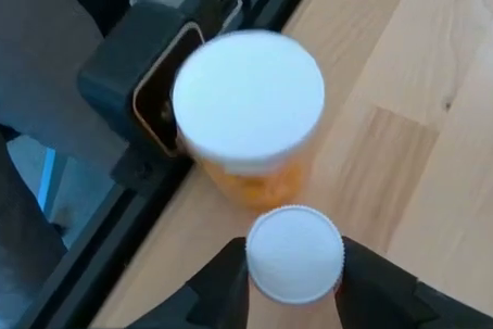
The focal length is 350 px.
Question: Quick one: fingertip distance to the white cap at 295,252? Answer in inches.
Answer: 0.7in

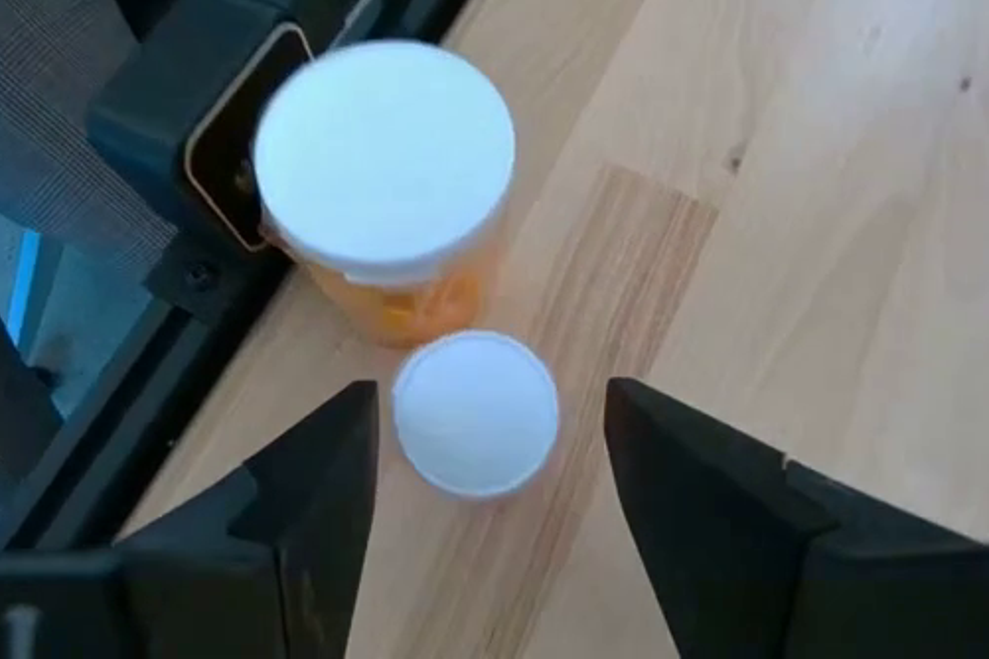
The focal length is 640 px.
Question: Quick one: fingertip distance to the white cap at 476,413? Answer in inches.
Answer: 0.5in

